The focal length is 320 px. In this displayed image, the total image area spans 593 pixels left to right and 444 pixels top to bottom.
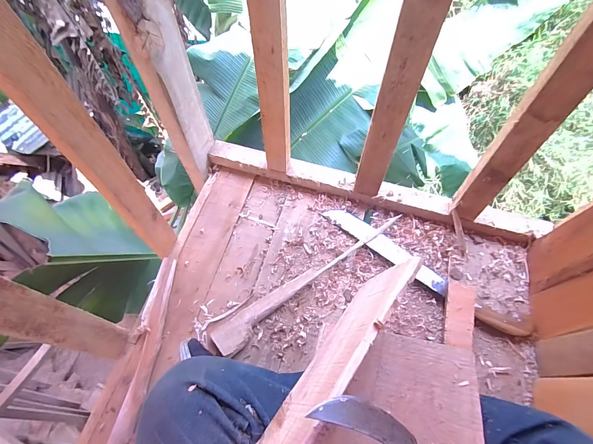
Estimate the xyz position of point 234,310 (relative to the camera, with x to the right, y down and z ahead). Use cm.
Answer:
(-11.8, 16.9, 60.3)

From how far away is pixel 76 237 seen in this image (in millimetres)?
813

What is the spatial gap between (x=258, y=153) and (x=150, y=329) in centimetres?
42.4

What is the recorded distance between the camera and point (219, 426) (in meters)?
0.331

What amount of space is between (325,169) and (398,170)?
4.314 feet

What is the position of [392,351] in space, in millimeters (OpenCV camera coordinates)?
(123, 167, 408)

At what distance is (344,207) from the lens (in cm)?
69.9

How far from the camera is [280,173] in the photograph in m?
0.707

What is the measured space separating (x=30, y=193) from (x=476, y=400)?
0.991 meters

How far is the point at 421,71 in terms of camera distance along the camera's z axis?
0.430 m

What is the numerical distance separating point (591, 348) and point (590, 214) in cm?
20.9

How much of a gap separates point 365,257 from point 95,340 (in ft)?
1.621

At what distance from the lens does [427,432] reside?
1.153 feet

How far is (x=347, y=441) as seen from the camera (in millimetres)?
350

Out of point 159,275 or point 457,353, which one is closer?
point 457,353

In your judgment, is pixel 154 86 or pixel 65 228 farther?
pixel 65 228

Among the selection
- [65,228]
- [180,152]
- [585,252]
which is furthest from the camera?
[65,228]

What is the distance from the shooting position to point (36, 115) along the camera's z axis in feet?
1.092

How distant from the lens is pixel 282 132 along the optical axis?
599mm

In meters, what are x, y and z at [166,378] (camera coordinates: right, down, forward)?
(-0.147, 0.177, 0.357)

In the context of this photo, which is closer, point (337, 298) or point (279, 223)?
point (337, 298)

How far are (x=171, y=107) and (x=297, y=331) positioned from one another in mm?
465

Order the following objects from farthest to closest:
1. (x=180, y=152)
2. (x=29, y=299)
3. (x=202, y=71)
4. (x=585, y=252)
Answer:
(x=202, y=71) → (x=180, y=152) → (x=585, y=252) → (x=29, y=299)
